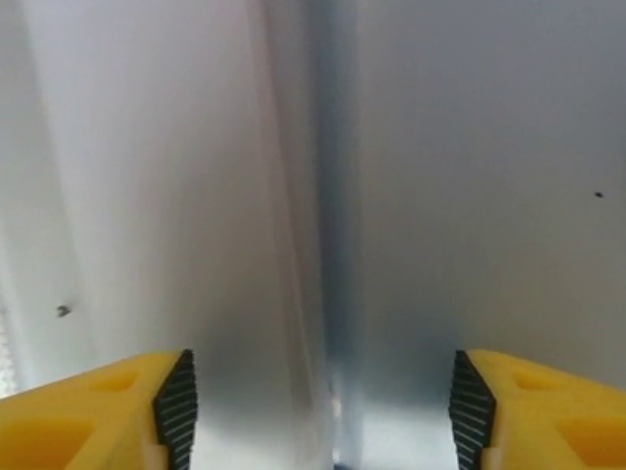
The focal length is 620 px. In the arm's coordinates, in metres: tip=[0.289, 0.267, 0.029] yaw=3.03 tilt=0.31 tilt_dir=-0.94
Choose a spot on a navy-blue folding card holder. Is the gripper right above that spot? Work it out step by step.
Navy-blue folding card holder: pixel (521, 89)
Spot straight below the gripper: (336, 345)
Gap right in the image: about 0.026 m
Gap up in the image: about 0.043 m
Image right, in the arm's axes = (cos(yaw), sin(yaw)) = (cos(3.03), sin(3.03)) = (-0.994, 0.111)
Image up, in the arm's axes = (-sin(yaw), cos(yaw)) = (-0.111, -0.994)
Move = gap right * image right + gap up * image up = 0.026 * (-0.994, 0.111) + 0.043 * (-0.111, -0.994) = (-0.031, -0.040) m
New position = tip + move = (0.289, 0.267) + (-0.031, -0.040) = (0.258, 0.227) m
Distance to move = sqrt((-0.031)^2 + (-0.040)^2) = 0.051 m
Lined up (within 0.02 m)? 0.051 >= 0.02, so no
